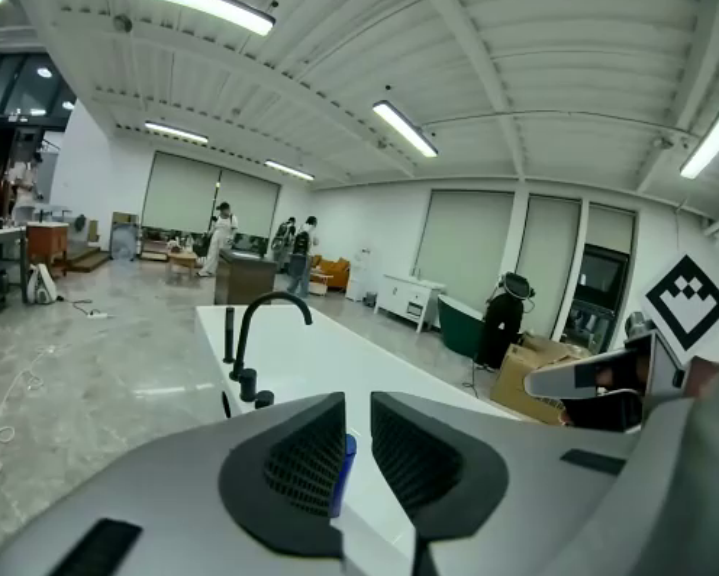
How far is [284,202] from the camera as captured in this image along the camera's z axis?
532.9 cm

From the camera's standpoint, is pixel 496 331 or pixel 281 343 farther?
pixel 496 331

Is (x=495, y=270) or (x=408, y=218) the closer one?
(x=495, y=270)

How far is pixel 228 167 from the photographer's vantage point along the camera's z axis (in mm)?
4399

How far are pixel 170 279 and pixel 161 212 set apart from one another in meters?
2.114

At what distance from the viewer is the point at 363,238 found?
16.864 ft

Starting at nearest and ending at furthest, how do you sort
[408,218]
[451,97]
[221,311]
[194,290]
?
[221,311], [451,97], [194,290], [408,218]

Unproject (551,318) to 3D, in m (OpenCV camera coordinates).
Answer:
(2.796, 0.440, 2.577)

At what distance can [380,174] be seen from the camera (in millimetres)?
4605

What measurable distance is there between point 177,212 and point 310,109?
13.092 feet

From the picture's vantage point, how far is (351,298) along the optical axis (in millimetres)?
4896

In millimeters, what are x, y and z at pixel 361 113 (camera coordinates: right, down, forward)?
(35, -2425, 2574)

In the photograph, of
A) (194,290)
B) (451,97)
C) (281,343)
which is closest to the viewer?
(281,343)

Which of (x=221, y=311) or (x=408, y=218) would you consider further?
(x=408, y=218)

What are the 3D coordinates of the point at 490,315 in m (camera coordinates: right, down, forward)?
(1.527, 0.320, 2.317)

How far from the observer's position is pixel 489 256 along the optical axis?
329.3cm

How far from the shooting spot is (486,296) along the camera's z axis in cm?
330.4

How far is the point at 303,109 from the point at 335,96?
691 millimetres

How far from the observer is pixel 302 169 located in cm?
488.7

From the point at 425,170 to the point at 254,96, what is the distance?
312.4cm

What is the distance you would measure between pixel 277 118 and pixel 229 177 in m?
2.411

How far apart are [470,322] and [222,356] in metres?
2.846

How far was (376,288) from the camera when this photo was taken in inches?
188.71
